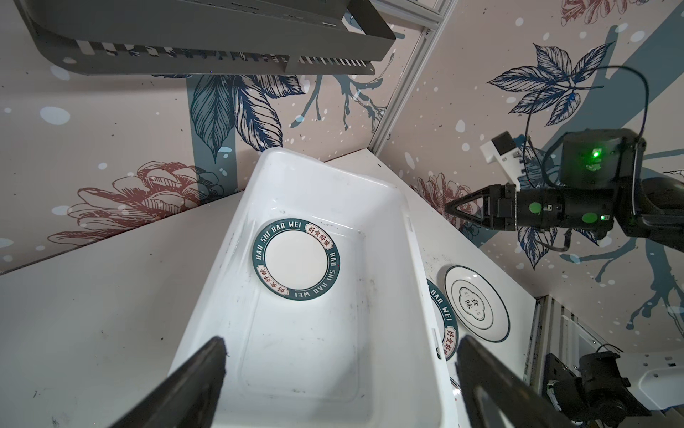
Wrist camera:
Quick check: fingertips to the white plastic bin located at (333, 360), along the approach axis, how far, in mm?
197 millimetres

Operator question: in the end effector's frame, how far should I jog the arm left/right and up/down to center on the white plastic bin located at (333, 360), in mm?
8 millimetres to the left and 311 millimetres down

